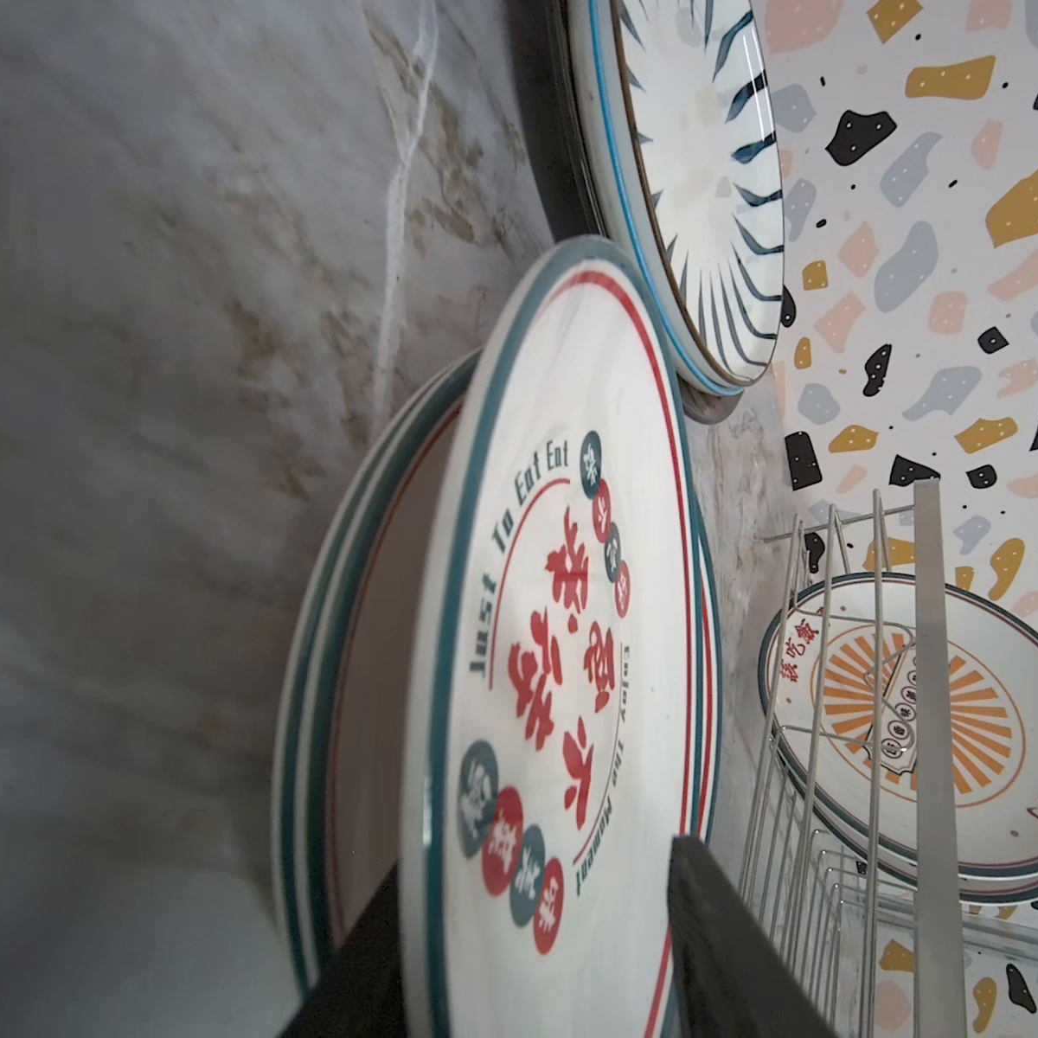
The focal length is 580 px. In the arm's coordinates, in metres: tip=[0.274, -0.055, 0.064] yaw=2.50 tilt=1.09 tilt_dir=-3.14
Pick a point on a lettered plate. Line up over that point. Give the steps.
Lettered plate: at (560, 726)
Going straight down, the gripper lands at: (480, 863)
Error right in the image ≈ 0.043 m
Error up in the image ≈ 0.015 m
Image right, in the arm's axes = (cos(yaw), sin(yaw)) = (cos(2.50), sin(2.50)) = (-0.801, 0.598)
Image up, in the arm's axes = (-sin(yaw), cos(yaw)) = (-0.598, -0.801)
Move = error right × image right + error up × image up = 0.043 × (-0.801, 0.598) + 0.015 × (-0.598, -0.801) = (-0.043, 0.014) m
Goal = tip + move = (0.274, -0.055) + (-0.043, 0.014) = (0.231, -0.041) m
Distance to move = √((-0.043)² + 0.014²) = 0.045 m
Lined up already (within 0.02 m)? 0.045 ≥ 0.02, so no
